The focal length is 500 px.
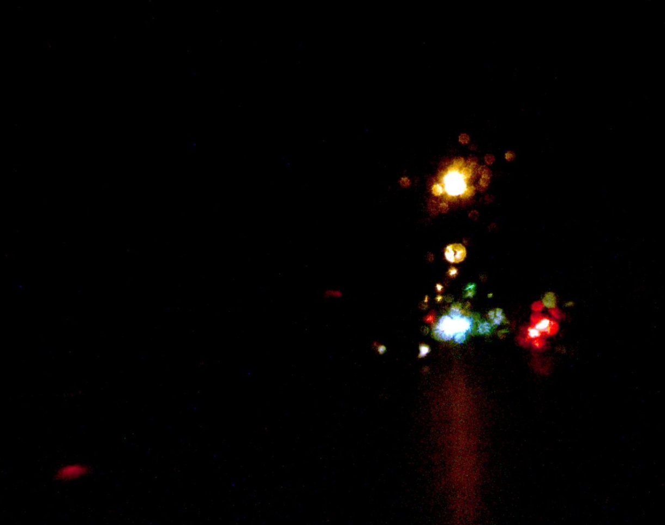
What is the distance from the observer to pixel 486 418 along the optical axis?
7.98 m

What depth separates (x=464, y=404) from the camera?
9.51 m

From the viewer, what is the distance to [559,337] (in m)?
18.2

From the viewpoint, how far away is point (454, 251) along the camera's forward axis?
5009cm

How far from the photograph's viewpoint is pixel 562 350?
17943 millimetres

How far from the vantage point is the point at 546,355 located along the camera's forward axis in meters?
21.2

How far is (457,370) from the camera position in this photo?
636 inches
